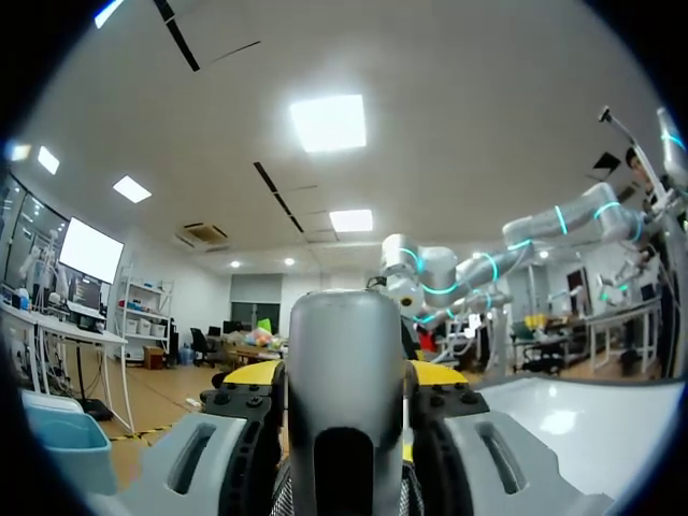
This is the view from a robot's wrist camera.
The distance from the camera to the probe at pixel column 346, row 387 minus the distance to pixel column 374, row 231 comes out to -3.7 metres.
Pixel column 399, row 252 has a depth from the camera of 0.6 metres.
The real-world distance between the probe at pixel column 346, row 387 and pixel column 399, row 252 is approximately 0.5 metres.
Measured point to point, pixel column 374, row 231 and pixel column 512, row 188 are 2.3 metres apart.
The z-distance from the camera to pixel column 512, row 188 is 2.4 metres.
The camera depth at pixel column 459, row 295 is 0.6 metres.
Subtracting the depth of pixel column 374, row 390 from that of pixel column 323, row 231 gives 3.7 metres.
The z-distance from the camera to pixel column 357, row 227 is 3.6 metres.
